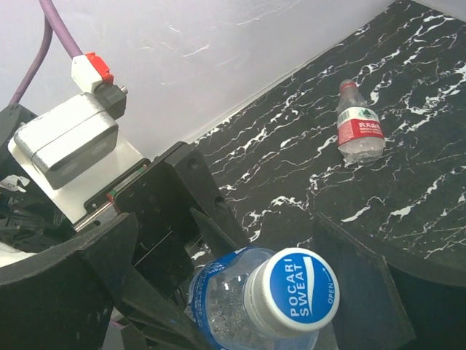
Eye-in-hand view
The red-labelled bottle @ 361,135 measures 6.6 centimetres across.
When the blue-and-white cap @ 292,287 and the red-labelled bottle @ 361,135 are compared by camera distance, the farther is the red-labelled bottle.
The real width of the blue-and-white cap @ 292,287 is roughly 3.6 centimetres.
